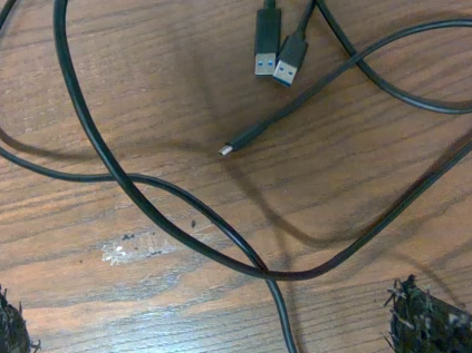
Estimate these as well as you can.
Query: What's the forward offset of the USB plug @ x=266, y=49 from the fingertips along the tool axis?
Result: 17.3 centimeters
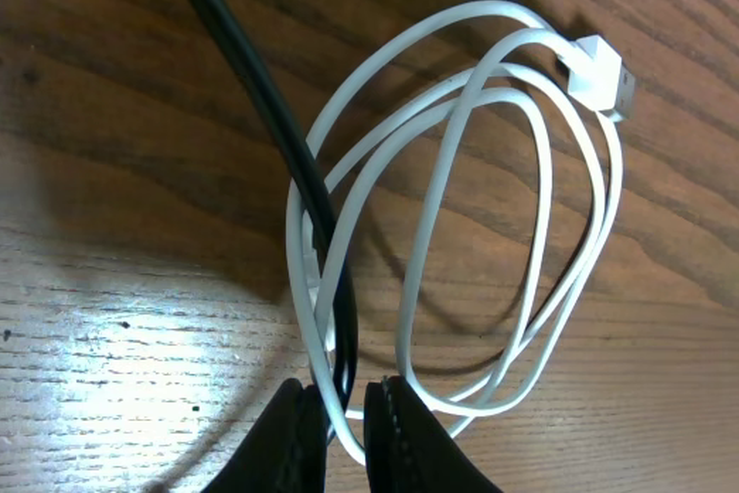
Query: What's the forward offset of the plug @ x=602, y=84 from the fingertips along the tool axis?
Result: 4.7 centimeters
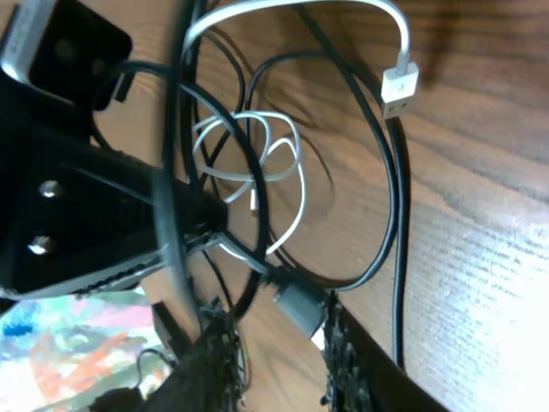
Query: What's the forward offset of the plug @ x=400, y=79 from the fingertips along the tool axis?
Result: 10.9 centimeters
